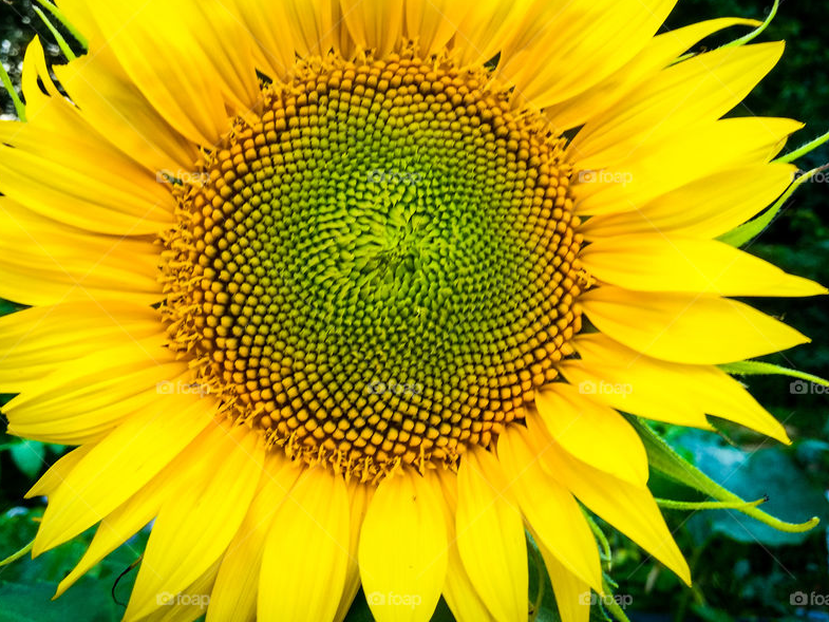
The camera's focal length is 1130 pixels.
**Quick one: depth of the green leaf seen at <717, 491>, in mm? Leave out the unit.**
286

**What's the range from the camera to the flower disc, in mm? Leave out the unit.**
318

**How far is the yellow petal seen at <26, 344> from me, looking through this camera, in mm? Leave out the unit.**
300

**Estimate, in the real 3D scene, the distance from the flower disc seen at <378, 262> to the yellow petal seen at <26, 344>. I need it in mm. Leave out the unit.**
97

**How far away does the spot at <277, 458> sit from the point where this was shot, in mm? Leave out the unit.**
322

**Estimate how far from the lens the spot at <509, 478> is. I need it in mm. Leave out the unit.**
310

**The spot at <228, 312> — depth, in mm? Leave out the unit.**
325

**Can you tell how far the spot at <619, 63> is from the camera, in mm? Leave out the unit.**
310

